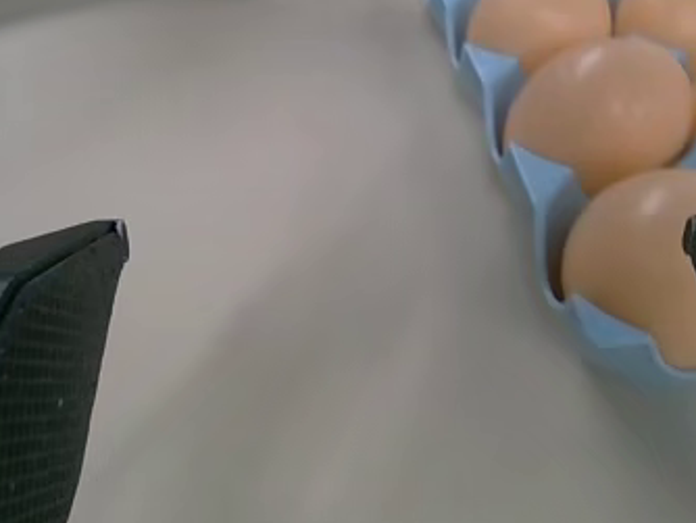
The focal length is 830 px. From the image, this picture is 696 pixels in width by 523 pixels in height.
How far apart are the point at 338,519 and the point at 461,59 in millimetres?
135

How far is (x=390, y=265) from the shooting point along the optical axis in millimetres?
204

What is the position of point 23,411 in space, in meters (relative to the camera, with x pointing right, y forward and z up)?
(-0.029, 0.075, -0.013)

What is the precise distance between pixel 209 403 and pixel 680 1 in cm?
17.5

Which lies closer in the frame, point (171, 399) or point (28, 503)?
point (28, 503)

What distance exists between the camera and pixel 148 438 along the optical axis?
163 mm

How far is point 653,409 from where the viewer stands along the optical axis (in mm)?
176

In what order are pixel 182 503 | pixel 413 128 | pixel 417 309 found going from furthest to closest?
pixel 413 128, pixel 417 309, pixel 182 503

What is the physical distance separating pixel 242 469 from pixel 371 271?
0.203 feet

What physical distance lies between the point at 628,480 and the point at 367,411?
5.2 cm

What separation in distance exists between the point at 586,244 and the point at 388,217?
64 mm

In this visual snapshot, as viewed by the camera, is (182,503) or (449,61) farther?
(449,61)

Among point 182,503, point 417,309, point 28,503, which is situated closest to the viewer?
point 28,503

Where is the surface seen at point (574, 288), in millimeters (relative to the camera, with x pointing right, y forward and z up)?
(46, 169, -5)

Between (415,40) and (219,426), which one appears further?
(415,40)

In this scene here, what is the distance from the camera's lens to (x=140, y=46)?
0.911 feet

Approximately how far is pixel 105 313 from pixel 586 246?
10.5 cm

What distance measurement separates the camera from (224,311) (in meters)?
0.189

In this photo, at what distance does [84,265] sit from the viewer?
0.089 meters

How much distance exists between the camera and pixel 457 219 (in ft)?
0.724

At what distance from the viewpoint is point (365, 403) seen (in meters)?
0.173

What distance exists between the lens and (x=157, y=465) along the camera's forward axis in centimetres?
15.9

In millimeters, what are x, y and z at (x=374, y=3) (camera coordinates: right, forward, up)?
(10, 316, 102)
